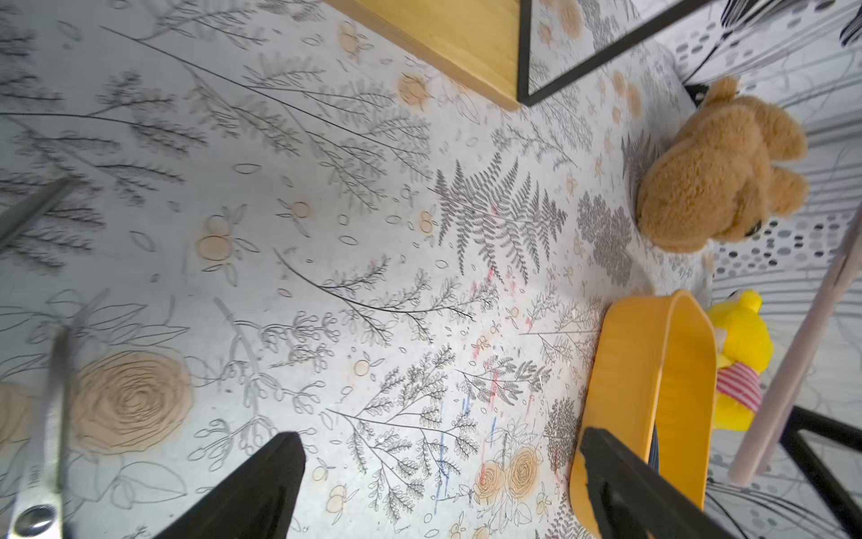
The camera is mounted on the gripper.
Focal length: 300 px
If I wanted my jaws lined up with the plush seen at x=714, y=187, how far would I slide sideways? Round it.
right: 29cm

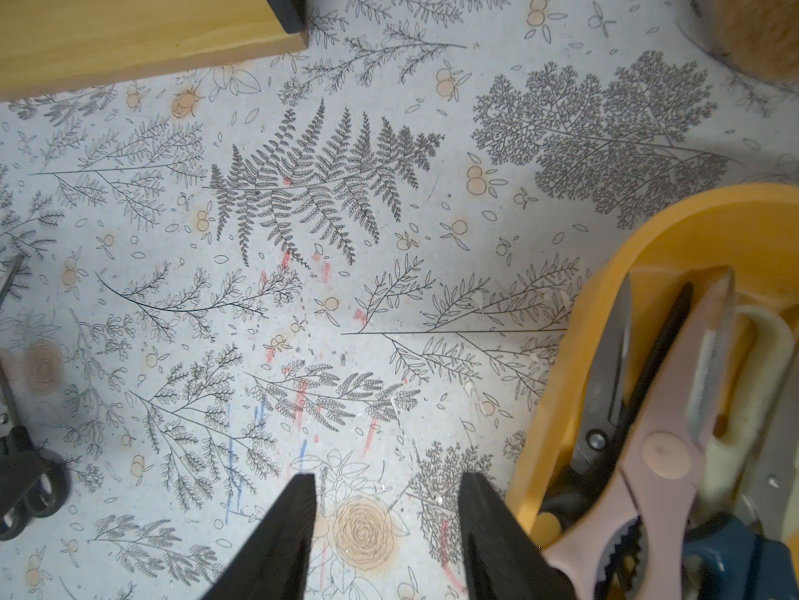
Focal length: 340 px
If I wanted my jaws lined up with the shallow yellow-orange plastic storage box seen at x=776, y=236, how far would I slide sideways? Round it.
right: 14cm

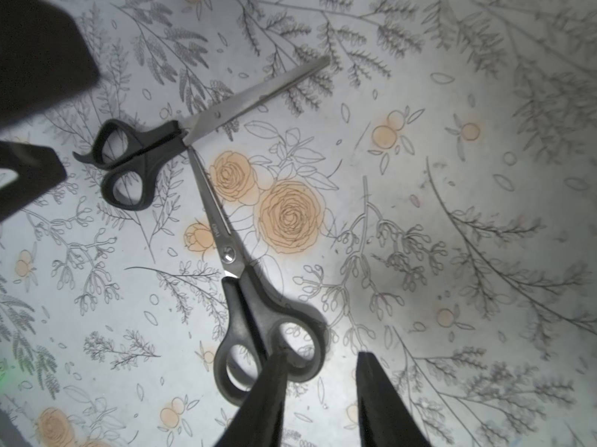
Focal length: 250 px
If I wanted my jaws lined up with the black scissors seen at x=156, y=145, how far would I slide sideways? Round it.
left: 10cm

